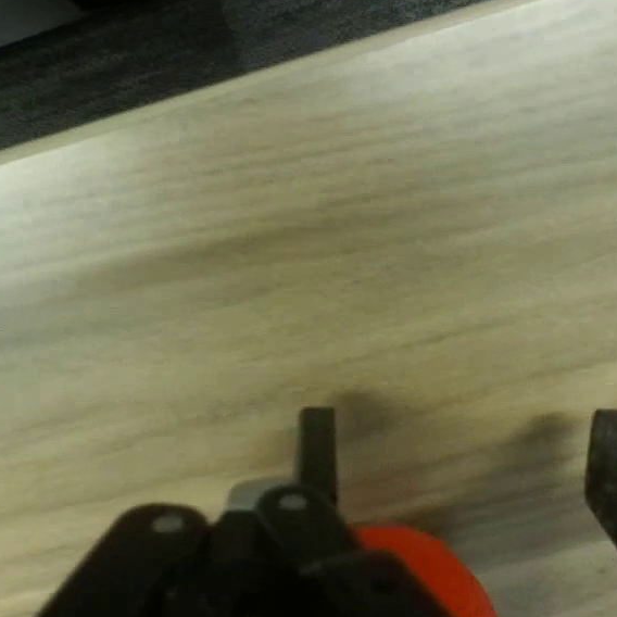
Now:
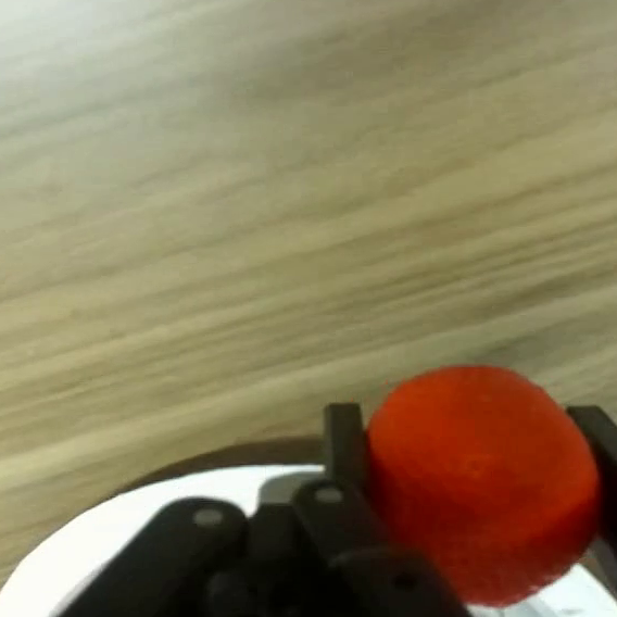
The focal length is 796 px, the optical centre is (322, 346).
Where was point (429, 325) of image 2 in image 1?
hidden
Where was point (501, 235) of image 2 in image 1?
[418, 502]
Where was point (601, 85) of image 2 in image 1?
[520, 358]
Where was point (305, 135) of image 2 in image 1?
[213, 390]
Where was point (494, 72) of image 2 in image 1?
[413, 339]
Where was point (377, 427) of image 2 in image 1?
moved
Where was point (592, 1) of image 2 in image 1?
[510, 279]
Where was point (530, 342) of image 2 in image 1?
out of view
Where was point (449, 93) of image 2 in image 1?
[366, 357]
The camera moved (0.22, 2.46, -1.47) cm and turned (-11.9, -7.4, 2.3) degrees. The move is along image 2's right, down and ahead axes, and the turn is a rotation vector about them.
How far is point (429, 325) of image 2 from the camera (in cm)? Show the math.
Match in image 1: hidden, so can't triangulate
Depth by eye ≈ 21.5 cm
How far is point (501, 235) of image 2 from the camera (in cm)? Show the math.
Match in image 1: (418, 502)
Lens distortion: small
Corrected for the turn = (418, 502) rotated by (11.9, 7.4, -2.3) degrees = (525, 330)
Shift in y = 330 - 235 = 95 px
Pixels from centre = 330 - 346 = -16 px
Depth = (focal length * move down - pixels from centre * move ahead) / shift = (796 * 2.46 - (-16) * (-1.47)) / 95 = (1958.16 - 23.52) / 95 = 1934.64 / 95 = 20.4 cm
